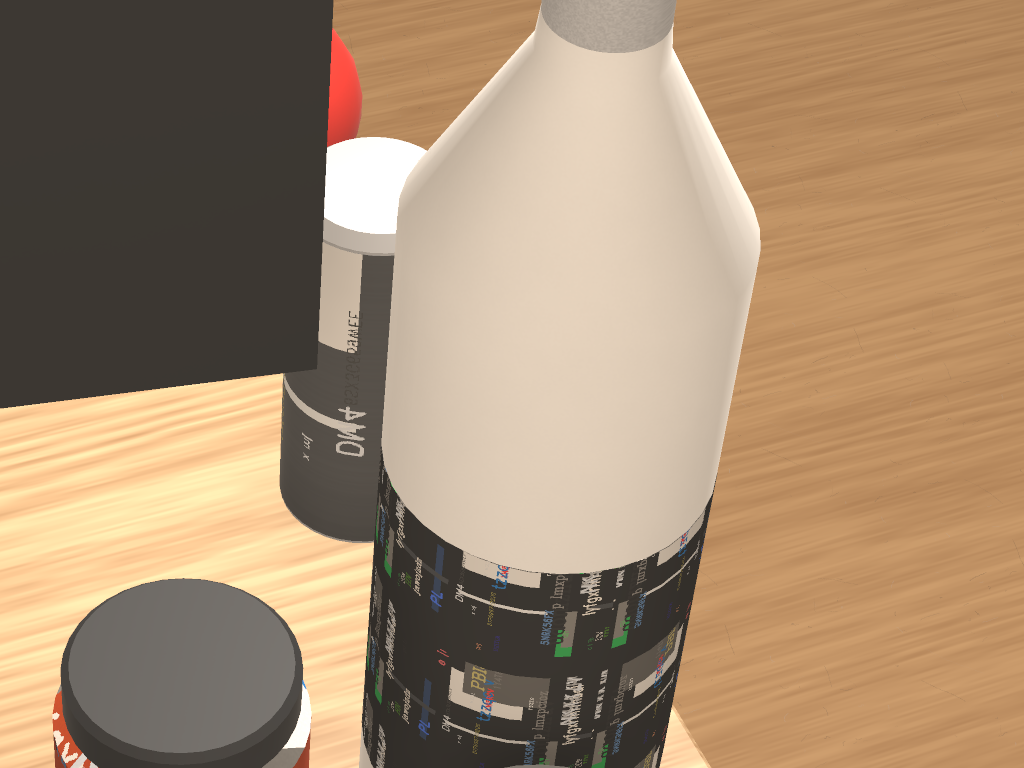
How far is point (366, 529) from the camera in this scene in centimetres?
87.4

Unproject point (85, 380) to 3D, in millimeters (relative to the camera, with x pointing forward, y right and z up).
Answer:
(767, -121, 1)

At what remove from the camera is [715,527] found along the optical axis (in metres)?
1.731

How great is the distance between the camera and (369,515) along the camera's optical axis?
87.0 centimetres

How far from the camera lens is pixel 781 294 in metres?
1.897

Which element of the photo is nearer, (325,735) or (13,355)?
(13,355)

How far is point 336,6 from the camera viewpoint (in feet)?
6.876

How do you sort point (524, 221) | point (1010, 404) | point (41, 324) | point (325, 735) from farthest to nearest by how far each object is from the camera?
point (1010, 404), point (325, 735), point (41, 324), point (524, 221)

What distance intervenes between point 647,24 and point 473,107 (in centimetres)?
5.6

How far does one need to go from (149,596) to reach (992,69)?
60.02 inches

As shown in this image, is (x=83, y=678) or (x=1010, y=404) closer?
(x=83, y=678)

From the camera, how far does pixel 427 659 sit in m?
0.712

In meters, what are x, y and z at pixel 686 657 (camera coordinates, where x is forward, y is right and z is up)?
(1.650, 0.107, -0.167)

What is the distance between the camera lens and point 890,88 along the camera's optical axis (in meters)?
2.079

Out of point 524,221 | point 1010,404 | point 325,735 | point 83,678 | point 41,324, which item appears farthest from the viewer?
point 1010,404

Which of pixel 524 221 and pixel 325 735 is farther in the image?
pixel 325 735

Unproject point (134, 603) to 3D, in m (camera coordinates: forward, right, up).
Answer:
(0.686, -0.096, -0.056)

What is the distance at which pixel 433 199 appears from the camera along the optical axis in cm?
63.3

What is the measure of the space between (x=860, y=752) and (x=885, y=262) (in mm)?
449

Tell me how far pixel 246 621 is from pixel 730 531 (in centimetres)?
106.6

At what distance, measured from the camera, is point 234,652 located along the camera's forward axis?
0.677 m

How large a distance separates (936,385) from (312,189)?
1158 mm

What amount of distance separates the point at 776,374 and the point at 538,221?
1.238 m
